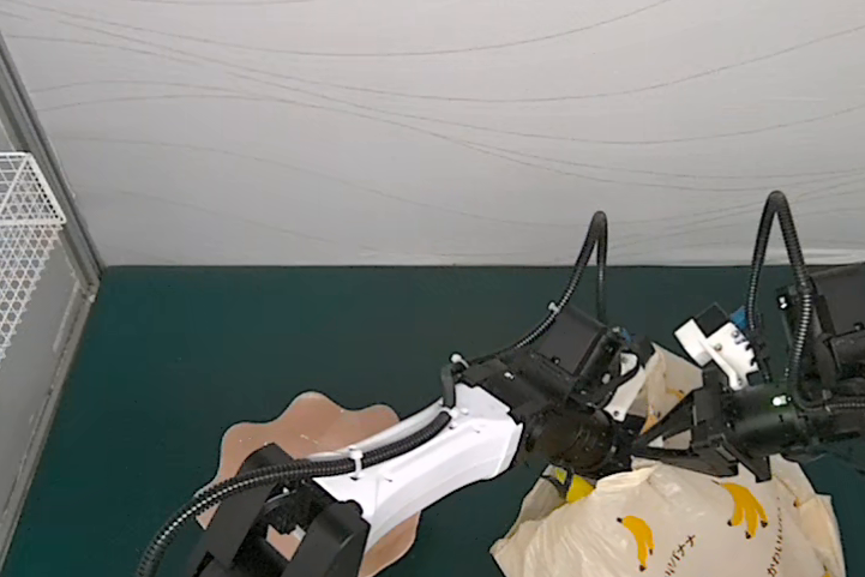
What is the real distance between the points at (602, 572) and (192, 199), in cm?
77.4
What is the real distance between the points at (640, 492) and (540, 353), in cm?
14.4
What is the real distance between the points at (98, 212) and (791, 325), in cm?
93.3
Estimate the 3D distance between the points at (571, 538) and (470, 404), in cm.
16.6
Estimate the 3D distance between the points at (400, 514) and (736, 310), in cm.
35.9
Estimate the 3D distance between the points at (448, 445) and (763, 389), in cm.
26.4
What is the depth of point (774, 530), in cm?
81.4
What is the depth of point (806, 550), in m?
0.848
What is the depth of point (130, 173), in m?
1.161
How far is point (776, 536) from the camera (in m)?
0.811
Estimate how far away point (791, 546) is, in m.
0.846
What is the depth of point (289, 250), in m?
1.243
